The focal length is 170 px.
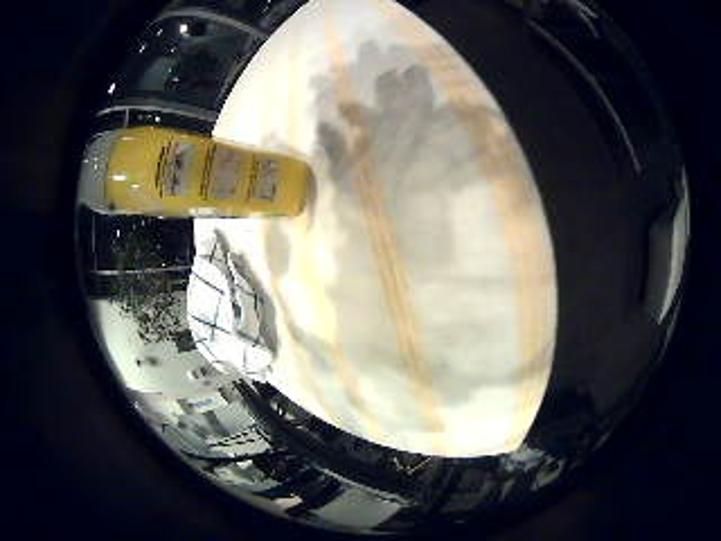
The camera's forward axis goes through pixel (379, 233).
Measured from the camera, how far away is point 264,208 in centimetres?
8.8

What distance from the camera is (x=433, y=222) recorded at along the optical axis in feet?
0.268

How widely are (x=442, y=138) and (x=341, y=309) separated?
0.122 m

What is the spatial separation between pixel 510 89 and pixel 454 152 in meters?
0.096

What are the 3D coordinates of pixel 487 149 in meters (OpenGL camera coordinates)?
(0.050, 0.034, -0.070)

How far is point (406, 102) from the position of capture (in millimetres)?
90

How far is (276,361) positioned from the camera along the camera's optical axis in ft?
0.525

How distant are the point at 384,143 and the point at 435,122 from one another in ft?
0.104

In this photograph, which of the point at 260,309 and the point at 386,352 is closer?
the point at 386,352

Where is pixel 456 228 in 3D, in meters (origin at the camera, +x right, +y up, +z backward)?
(0.034, -0.003, -0.077)

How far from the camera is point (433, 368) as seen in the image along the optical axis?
0.253 feet

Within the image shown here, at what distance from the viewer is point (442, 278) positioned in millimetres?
79

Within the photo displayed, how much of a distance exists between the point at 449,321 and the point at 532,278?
45 mm

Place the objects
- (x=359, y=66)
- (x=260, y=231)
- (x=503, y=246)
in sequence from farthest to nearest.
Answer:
(x=260, y=231) → (x=359, y=66) → (x=503, y=246)

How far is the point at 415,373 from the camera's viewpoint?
82mm

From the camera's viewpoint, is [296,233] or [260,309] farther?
[260,309]

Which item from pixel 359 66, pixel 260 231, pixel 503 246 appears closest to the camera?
pixel 503 246

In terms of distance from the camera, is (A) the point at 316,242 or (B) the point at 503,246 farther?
(A) the point at 316,242

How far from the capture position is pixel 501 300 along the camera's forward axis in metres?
0.065

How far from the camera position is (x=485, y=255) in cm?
7.0

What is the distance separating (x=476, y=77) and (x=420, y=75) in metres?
0.035

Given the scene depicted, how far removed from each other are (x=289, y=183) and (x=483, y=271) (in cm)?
12.1

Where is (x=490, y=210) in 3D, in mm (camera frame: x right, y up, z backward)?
(48, 5, -70)
